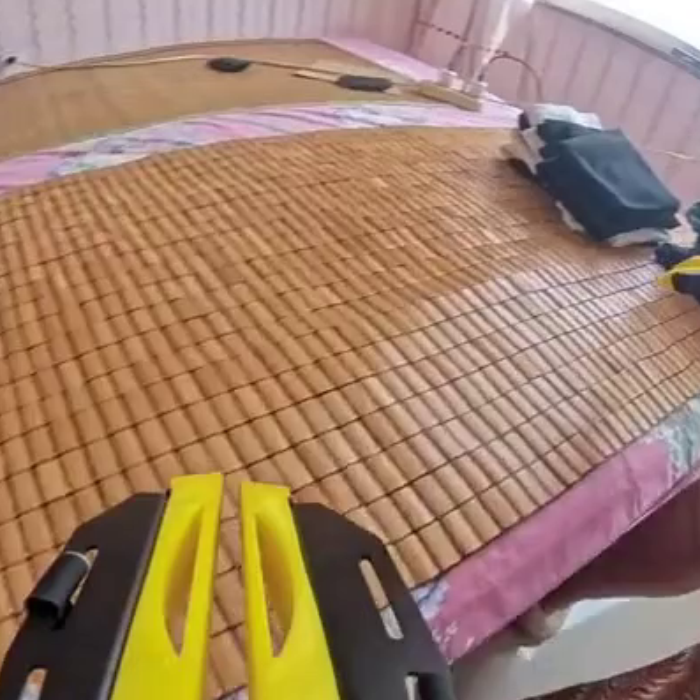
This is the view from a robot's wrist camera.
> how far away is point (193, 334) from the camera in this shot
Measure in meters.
Maybe 0.536 meters.
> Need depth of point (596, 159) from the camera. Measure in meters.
That's 0.977 meters.
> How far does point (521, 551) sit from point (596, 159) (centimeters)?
I'd say 87.7 centimeters.
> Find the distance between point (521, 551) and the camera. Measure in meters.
That's 0.427 meters.
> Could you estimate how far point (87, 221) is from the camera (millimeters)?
I'd estimate 686 millimeters.
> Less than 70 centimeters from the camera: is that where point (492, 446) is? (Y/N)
Y
